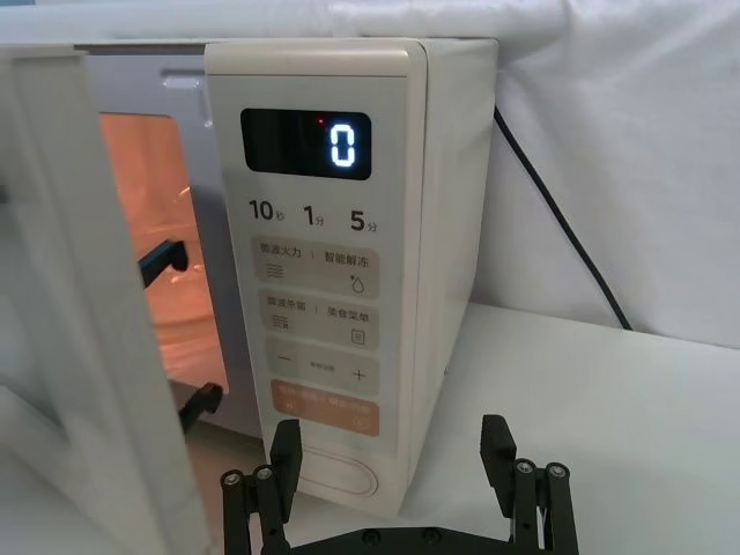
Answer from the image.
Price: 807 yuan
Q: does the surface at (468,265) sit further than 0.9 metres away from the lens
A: Nope
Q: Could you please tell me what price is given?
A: The price given is 807 yuan.
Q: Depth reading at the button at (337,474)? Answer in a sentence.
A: The button at (337,474) has a depth from the camera of 0.255 metres.
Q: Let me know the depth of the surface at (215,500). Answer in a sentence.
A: In camera coordinates, the surface at (215,500) has a depth of 0.280 metres.
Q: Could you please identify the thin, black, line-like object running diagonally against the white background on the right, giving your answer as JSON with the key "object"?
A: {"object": "cable"}
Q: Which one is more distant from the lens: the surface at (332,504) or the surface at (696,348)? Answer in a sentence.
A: Of the surface at (332,504) and the surface at (696,348), the one sitting further away is the surface at (696,348).
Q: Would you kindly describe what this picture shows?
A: A cream-coloured microwave with its door open and its interior glowing orange stands on a white surface, with black gripper fingers in the foreground.
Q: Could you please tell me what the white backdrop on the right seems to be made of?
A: It seems to be made of fabric.
